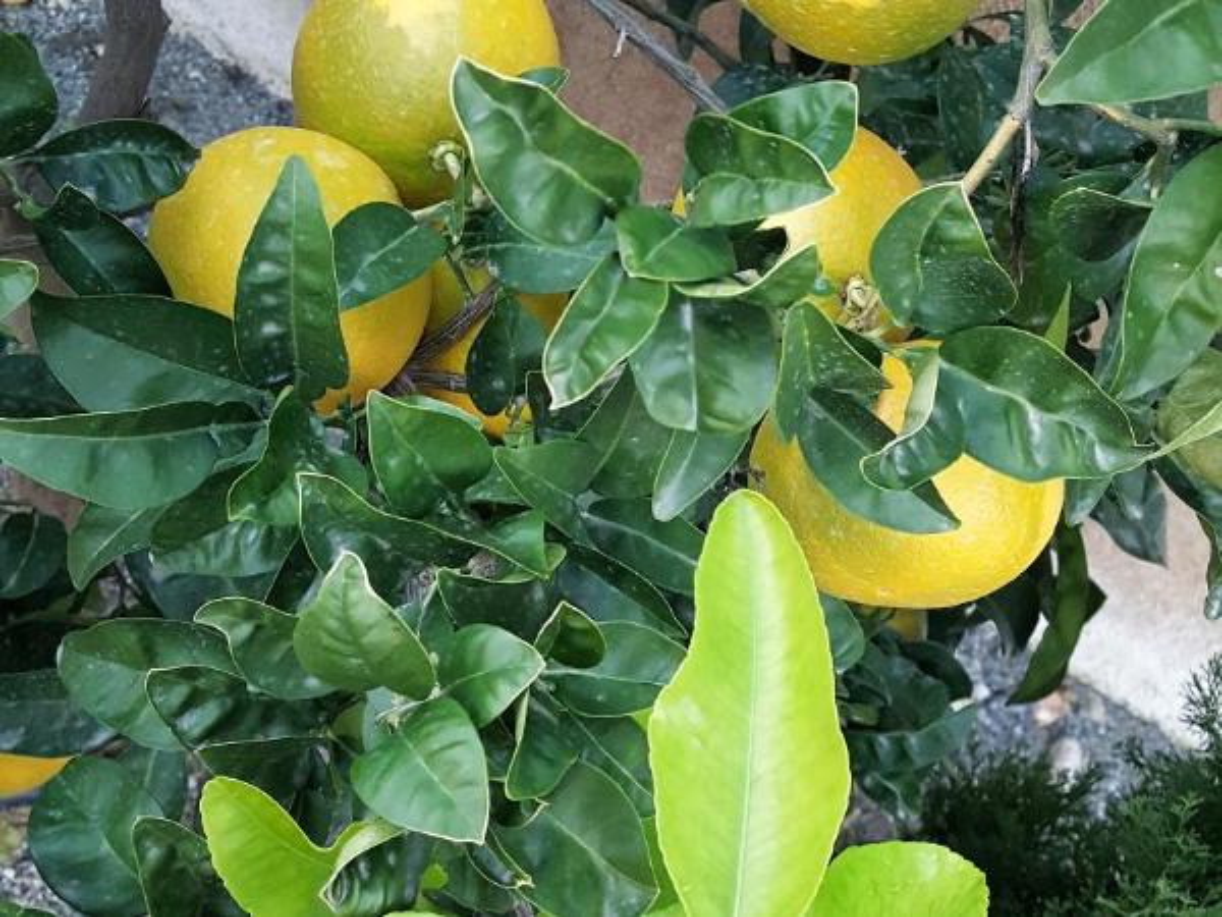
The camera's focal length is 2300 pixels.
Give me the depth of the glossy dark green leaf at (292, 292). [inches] About 24.4in
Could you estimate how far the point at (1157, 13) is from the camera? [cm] About 55.8cm
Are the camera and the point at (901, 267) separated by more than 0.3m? Yes
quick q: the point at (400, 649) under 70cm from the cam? Yes
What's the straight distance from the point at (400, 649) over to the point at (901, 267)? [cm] About 16.3cm
